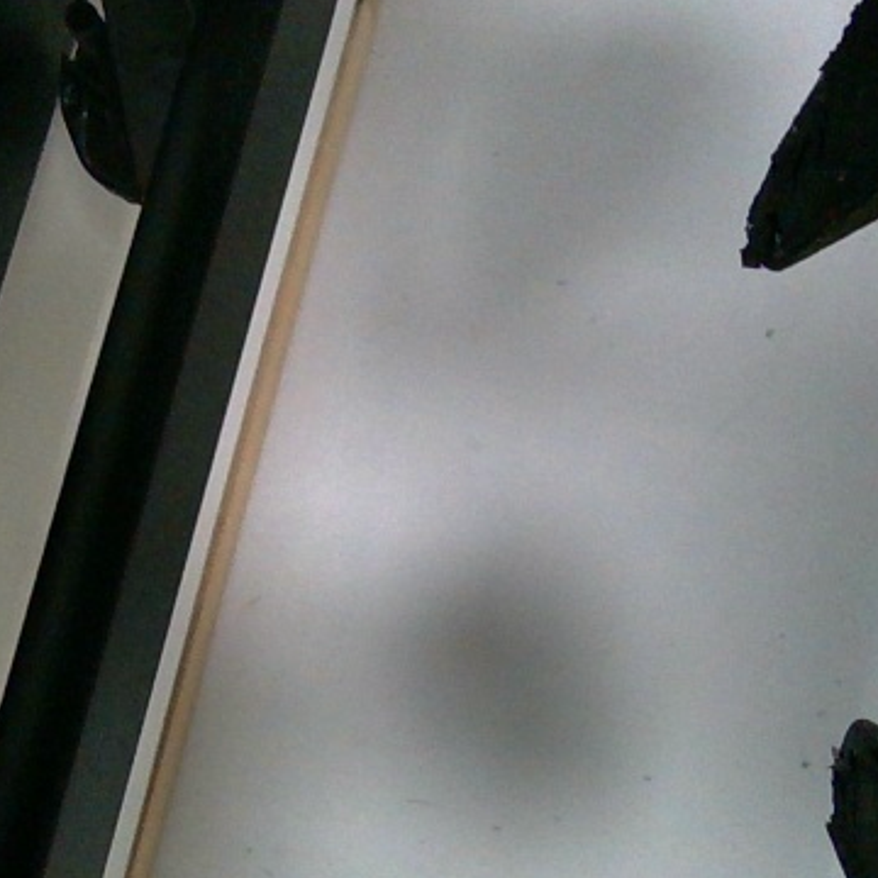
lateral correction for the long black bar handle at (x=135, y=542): left 1 inch
